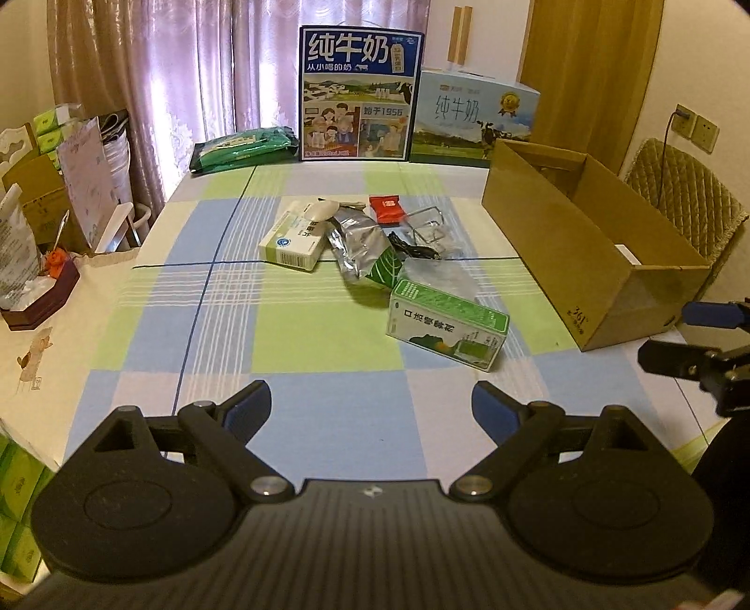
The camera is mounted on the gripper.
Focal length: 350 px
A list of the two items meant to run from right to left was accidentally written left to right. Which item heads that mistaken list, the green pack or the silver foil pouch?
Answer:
the green pack
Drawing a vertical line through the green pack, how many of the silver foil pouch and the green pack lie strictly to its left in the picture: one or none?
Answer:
none
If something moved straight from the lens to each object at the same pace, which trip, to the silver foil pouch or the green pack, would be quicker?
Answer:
the silver foil pouch
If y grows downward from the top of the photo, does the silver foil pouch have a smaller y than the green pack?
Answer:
no
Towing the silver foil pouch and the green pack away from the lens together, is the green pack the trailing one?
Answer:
no
